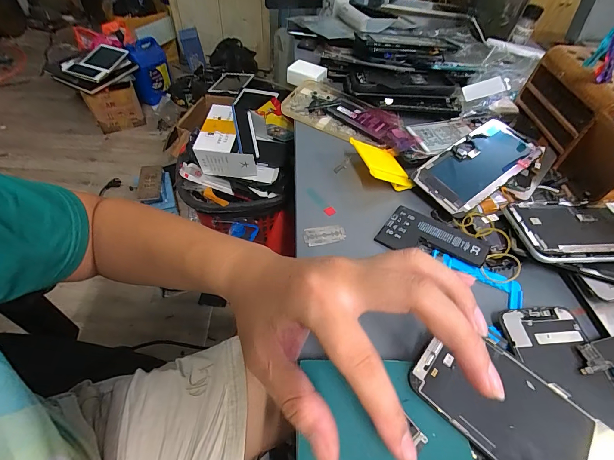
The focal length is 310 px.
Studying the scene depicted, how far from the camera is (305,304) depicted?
0.559 ft

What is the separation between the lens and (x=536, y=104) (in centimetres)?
45.5

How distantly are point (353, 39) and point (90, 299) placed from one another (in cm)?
104.4

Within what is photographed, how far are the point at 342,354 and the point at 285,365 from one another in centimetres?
3.7

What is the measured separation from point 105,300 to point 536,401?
1.127m

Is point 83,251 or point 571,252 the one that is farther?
point 83,251

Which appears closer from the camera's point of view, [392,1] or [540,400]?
[540,400]

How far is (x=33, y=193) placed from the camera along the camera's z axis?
0.287 meters

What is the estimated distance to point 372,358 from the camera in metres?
0.158

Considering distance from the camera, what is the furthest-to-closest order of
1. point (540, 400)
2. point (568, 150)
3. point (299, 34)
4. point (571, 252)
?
point (299, 34), point (568, 150), point (571, 252), point (540, 400)

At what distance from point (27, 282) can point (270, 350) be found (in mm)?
251

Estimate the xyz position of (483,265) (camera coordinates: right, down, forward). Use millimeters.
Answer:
(166, 34, 284)

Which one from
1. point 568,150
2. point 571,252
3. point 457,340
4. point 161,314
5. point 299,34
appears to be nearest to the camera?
point 457,340

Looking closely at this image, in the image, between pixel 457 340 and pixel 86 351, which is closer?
pixel 457 340

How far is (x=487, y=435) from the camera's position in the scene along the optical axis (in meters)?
0.190

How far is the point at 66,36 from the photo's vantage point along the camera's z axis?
2136mm

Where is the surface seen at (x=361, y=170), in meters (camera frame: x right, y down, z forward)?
(0.066, -0.071, 0.371)

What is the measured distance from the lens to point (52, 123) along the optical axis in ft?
5.224

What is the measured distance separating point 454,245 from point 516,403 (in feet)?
0.452

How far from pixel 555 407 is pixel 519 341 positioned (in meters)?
0.047

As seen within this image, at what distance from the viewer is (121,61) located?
1.501 m

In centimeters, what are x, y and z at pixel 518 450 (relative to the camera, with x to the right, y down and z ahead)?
(13.2, 13.7, 18.5)

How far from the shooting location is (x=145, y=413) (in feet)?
1.216
